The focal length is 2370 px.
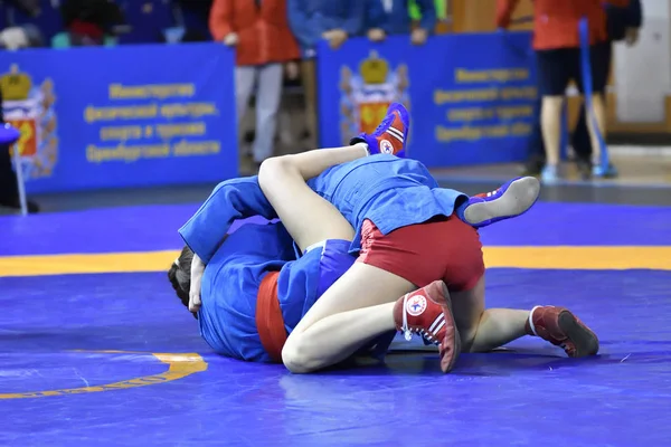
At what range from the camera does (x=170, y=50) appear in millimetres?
15698

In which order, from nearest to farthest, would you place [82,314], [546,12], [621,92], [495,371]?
[495,371]
[82,314]
[546,12]
[621,92]

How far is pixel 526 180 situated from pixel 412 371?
59 centimetres

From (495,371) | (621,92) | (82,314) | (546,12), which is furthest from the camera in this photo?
(621,92)

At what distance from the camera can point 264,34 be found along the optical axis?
16612 millimetres

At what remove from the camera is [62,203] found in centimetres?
1451

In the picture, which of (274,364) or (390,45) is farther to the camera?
(390,45)

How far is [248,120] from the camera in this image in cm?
1793

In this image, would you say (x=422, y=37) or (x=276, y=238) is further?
(x=422, y=37)

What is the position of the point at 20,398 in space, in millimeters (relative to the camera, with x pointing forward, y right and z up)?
(5769, -767, -427)

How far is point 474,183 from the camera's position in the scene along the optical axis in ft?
50.3

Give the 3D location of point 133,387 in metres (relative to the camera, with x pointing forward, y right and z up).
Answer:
(5.95, -0.51, -0.41)

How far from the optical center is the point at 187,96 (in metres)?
15.8

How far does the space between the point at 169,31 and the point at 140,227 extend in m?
6.11

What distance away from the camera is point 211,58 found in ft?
52.4

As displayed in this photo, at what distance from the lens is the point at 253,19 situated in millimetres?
16598

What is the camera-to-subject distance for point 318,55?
16.5 metres

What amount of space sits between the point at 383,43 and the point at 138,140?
6.89 feet

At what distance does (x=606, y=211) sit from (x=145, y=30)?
7256mm

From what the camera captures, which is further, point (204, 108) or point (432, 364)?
point (204, 108)

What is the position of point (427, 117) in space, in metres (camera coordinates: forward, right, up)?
(17.01, 0.66, 0.76)

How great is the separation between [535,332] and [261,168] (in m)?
0.98

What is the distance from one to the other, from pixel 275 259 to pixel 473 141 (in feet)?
35.0
